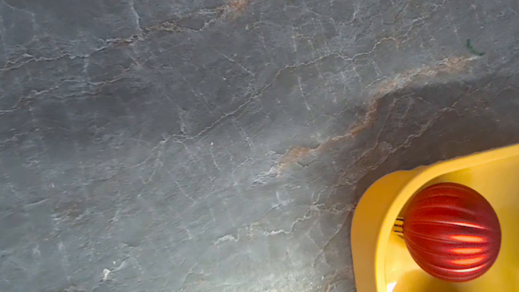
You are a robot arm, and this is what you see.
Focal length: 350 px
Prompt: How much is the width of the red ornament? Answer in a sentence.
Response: A grasp on the red ornament requires a jaw opening of about 5 centimeters.

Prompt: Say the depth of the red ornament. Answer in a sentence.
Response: The distance between the lens and the red ornament is 19 centimeters.

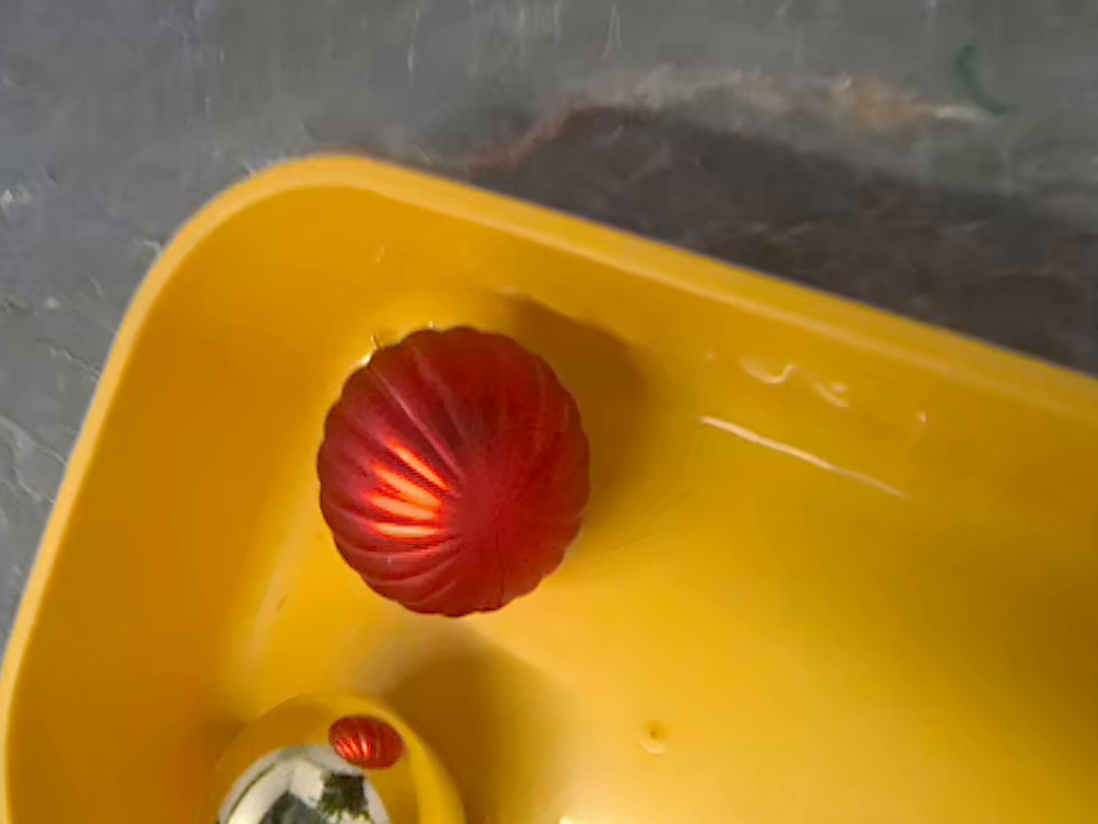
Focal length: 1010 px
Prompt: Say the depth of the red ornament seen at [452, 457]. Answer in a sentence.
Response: The distance between the lens and the red ornament seen at [452, 457] is 20 centimeters.

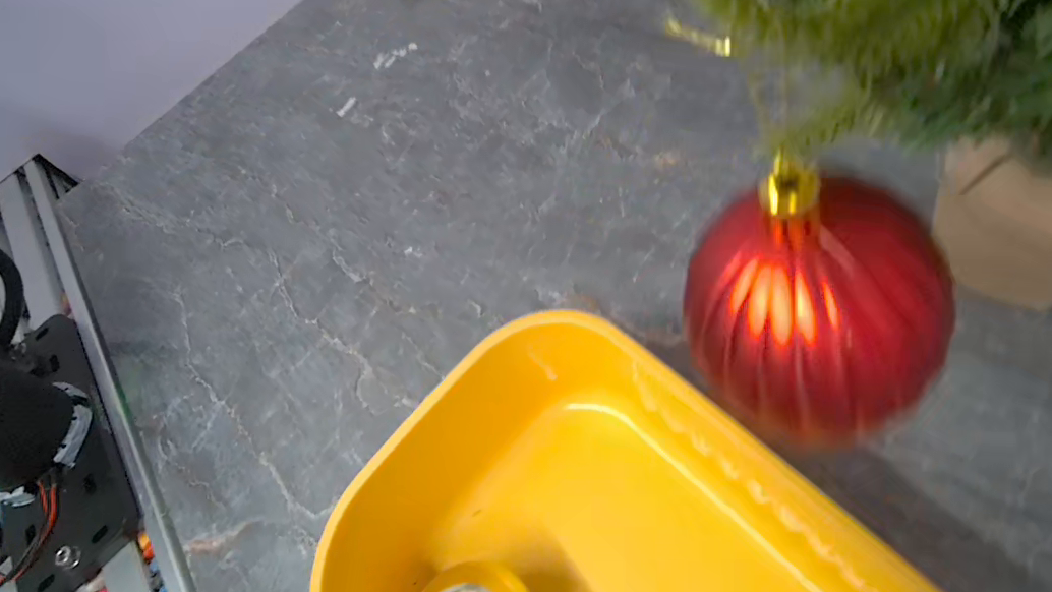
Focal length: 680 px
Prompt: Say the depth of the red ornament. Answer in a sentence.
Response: The distance between the lens and the red ornament is 18 centimeters.

